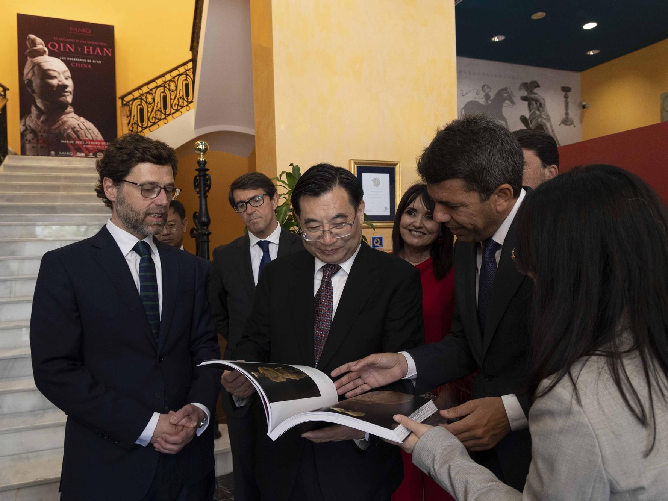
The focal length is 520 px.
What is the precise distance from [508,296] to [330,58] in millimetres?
3785

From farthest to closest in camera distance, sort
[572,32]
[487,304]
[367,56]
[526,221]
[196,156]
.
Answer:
[196,156] > [572,32] > [367,56] > [487,304] > [526,221]

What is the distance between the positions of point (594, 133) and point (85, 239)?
32.4 ft

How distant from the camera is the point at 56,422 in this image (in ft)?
11.8

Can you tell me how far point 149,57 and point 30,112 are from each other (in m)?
2.81

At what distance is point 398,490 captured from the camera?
2.38 meters

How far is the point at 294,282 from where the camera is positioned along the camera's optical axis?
1.80 metres

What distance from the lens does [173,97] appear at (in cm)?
1059

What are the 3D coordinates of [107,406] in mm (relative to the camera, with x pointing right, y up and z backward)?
(-725, -498, -1634)

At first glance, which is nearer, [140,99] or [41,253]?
[41,253]

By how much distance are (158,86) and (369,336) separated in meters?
10.3

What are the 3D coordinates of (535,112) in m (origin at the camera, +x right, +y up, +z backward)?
(3.54, 2.42, -9.16)

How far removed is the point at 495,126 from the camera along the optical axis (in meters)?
1.63

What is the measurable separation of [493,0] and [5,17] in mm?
9924

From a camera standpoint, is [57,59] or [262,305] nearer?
[262,305]

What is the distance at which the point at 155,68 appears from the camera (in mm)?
11682

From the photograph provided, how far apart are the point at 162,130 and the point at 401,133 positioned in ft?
18.3

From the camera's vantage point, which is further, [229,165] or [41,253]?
[229,165]

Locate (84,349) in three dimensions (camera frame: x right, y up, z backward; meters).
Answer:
(-0.85, -0.34, -1.74)

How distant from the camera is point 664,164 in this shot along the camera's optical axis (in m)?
3.34

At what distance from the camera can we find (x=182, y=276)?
198 cm

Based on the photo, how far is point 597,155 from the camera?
12.7 feet

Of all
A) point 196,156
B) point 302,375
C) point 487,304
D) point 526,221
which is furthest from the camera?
point 196,156
